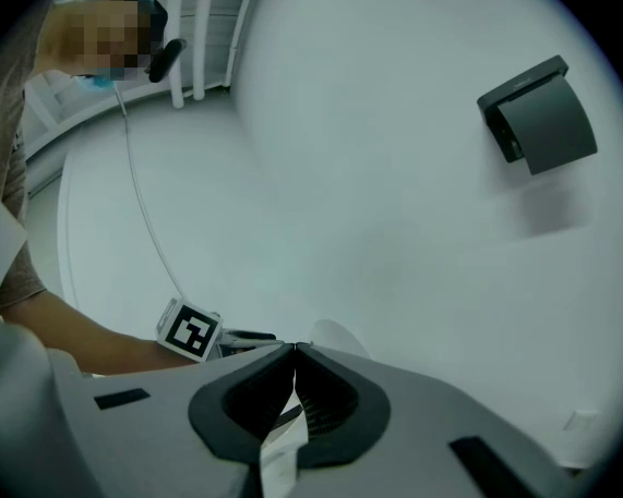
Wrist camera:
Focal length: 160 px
In this picture, how far from the camera is point [237, 109] in centimetres? Number only.
115.8
Tell me the distance between the camera and point [373, 274]. (in centimetres) Number only.
57.3
Quick one: point [296, 332] or point [356, 283], which is farther out from the camera?
point [296, 332]
How far does the camera sit from point [336, 152] in centimetres? Number only.
54.0
how far away is point [179, 286] from the camera in this shot
(in centimetres) Number only.
72.8
